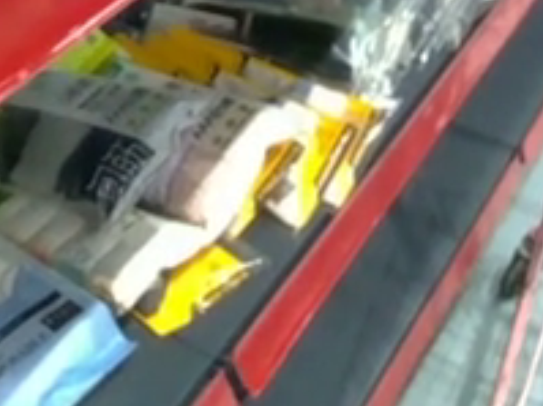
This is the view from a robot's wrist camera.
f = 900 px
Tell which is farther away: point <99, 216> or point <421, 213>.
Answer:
Point <421, 213>
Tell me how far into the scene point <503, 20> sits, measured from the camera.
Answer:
1.021 m
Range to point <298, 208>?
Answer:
0.760 m
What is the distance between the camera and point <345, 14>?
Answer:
0.891 m
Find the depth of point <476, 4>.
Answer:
0.996 m
